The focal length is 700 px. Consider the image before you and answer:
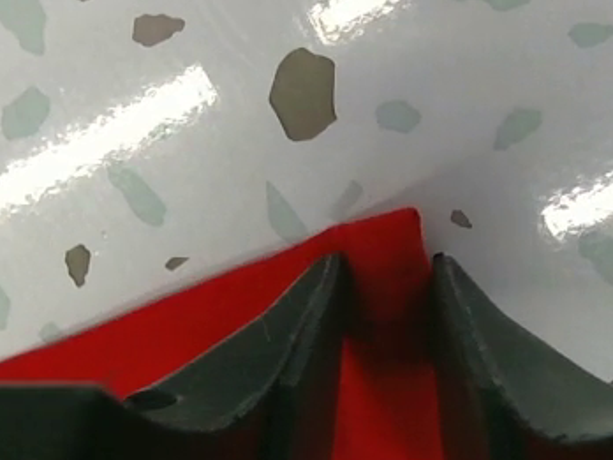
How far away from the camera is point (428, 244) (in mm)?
149

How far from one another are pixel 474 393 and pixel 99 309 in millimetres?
115

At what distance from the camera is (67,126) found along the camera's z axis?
156mm

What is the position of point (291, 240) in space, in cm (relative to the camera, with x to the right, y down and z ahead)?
(-0.3, 0.2, 15.5)

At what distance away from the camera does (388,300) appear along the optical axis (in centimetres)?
15.2

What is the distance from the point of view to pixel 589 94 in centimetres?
13.2

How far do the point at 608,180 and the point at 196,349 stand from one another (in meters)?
0.10

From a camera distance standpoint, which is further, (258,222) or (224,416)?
(258,222)

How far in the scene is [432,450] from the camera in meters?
0.16

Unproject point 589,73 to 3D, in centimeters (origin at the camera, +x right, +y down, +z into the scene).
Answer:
(5.6, -3.1, 13.0)

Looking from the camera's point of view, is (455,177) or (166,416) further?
(455,177)

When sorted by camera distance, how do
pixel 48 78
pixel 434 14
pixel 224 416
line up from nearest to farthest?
pixel 224 416 → pixel 434 14 → pixel 48 78

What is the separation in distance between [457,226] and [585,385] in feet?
0.23

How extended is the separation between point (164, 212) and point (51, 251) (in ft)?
0.10

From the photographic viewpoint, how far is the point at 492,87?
0.443 ft

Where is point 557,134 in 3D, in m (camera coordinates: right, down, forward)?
(0.051, -0.019, 0.136)

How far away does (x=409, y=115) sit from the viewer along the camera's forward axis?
0.14m

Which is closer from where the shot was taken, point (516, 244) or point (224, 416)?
point (224, 416)

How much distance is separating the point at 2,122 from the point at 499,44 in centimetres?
10.8

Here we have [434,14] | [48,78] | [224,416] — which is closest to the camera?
[224,416]

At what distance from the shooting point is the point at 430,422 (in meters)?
0.16

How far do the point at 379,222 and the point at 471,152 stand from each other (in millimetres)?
24

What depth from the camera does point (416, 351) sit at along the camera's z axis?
0.506 feet
